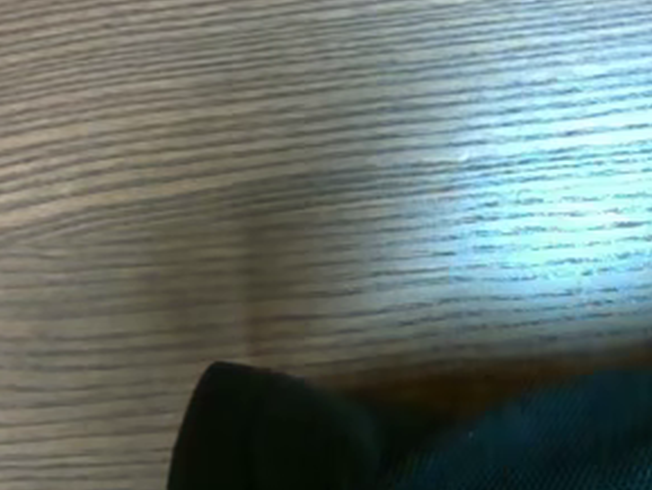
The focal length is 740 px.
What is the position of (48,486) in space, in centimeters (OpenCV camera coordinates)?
(-7.8, 6.8, 20.9)

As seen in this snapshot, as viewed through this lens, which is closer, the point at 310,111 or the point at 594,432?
the point at 594,432

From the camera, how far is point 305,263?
0.658ft

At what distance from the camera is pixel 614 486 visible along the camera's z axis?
6.87 inches

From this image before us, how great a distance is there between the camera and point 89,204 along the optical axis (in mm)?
208

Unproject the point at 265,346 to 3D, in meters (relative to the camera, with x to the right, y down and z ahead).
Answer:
(-0.016, 0.028, 0.202)

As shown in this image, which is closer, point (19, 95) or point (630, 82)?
point (630, 82)

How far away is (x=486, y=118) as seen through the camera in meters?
0.195

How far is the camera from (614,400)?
0.590ft

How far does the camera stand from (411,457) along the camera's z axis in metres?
0.180

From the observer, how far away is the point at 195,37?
20.5 cm

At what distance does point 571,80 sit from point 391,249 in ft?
0.215

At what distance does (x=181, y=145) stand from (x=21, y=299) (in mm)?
62

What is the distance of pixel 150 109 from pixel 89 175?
0.98 inches

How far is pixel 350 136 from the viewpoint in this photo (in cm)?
19.9

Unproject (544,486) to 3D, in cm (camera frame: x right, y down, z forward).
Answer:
(5.5, 6.0, 17.7)

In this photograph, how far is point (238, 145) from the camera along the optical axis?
7.99 inches

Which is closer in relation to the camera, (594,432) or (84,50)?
(594,432)

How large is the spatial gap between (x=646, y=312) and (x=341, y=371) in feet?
0.273

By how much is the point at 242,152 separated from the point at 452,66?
61 millimetres
